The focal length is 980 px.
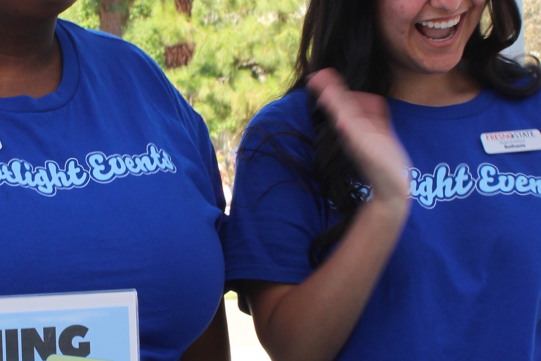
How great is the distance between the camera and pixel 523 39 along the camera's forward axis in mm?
3256

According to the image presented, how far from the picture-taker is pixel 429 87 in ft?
6.37

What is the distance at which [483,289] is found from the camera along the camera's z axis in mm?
1699

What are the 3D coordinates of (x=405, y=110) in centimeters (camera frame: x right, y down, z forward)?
(25, -13, 187)

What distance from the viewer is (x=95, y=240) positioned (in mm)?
1400

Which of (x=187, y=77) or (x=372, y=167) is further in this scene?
(x=187, y=77)

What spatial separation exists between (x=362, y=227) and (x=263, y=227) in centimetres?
20

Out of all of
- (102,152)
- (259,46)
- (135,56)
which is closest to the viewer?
(102,152)

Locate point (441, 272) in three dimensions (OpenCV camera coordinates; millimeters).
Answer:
(290, 155, 1696)

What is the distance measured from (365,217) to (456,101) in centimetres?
44

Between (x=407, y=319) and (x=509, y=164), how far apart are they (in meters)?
0.36

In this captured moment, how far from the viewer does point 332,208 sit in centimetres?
177

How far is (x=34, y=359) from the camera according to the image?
1.12 m

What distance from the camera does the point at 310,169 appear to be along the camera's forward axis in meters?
1.76

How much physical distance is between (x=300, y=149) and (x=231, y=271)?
0.25 m

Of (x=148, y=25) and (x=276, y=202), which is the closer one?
(x=276, y=202)

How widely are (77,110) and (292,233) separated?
43cm

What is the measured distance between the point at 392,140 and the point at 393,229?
0.49 feet

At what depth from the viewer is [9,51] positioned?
156 cm

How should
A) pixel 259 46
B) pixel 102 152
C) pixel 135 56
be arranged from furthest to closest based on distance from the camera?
pixel 259 46 > pixel 135 56 > pixel 102 152

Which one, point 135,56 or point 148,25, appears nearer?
point 135,56

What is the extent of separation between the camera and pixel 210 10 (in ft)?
23.2

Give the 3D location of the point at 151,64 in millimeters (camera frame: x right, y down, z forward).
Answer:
(-221, -215, 1802)
